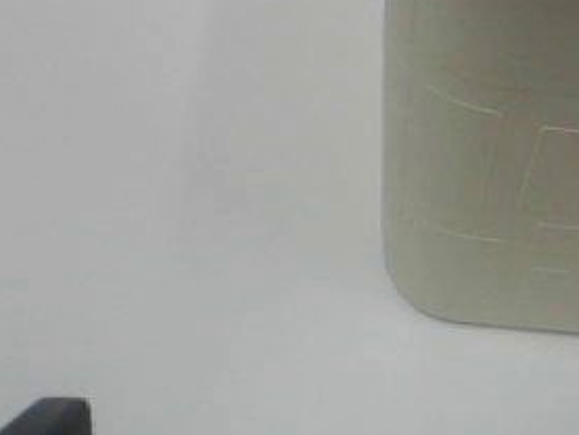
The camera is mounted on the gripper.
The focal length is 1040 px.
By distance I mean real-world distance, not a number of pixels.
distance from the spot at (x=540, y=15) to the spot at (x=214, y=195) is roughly 21.7 centimeters
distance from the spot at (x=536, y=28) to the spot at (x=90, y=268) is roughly 22.8 centimeters
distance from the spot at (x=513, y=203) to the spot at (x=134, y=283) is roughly 16.6 centimeters
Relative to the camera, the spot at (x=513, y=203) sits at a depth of 33.4 centimeters.
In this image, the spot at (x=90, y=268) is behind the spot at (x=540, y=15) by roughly 16.6 centimeters.
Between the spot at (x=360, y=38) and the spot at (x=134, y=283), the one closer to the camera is the spot at (x=134, y=283).
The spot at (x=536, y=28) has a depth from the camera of 26.9 centimeters.
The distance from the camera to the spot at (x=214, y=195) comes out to 45.4 centimeters.
